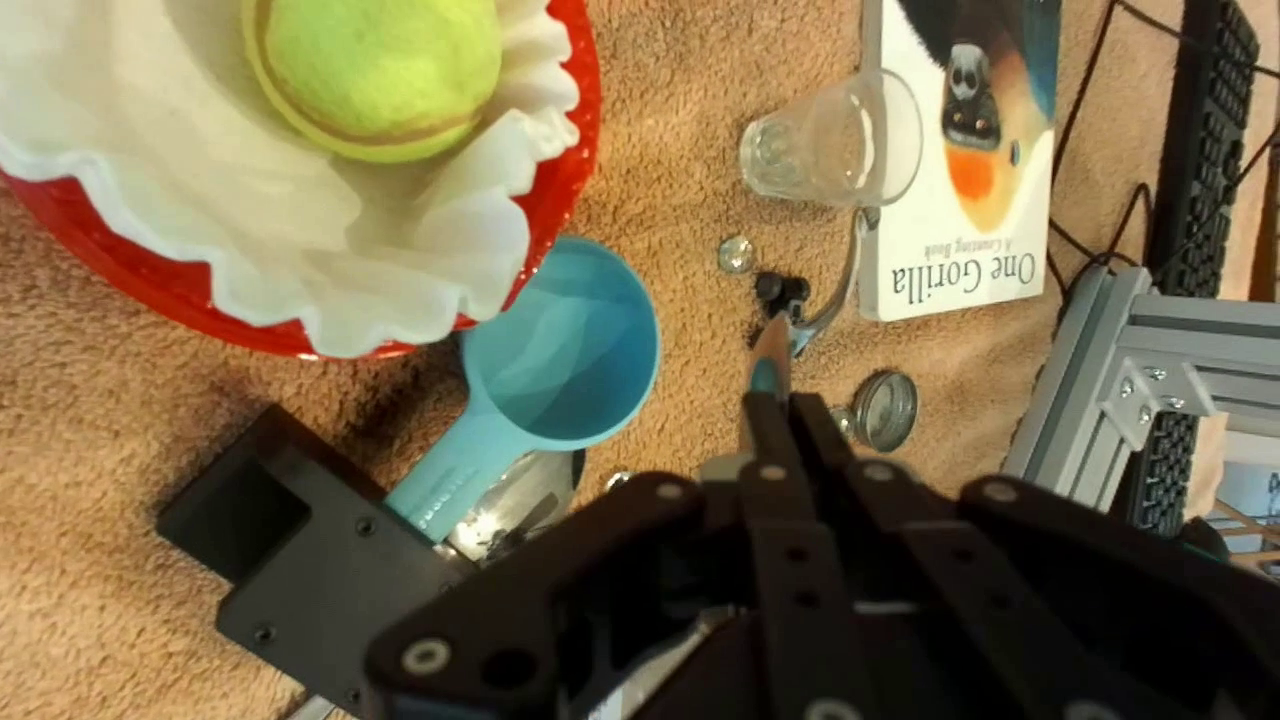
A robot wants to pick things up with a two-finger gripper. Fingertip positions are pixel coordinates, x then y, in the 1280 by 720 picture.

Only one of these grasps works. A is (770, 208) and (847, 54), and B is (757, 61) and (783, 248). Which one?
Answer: A

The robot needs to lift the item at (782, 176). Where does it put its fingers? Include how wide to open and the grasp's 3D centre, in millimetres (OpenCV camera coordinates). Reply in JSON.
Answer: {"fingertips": [[819, 55], [837, 235]], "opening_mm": 74, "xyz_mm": [77, -90, 309]}

